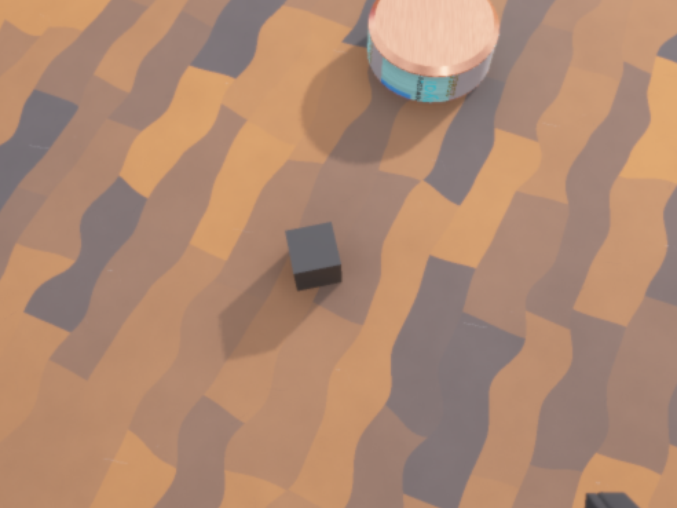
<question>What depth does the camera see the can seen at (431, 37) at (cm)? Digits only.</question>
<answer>41.9</answer>
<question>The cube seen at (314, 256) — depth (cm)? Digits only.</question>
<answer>36.6</answer>
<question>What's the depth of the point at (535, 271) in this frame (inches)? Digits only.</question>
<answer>15.3</answer>
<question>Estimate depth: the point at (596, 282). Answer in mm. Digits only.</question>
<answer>386</answer>
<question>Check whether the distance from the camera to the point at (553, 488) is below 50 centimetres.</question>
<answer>Yes.</answer>
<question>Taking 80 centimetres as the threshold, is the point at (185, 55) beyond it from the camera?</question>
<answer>No.</answer>
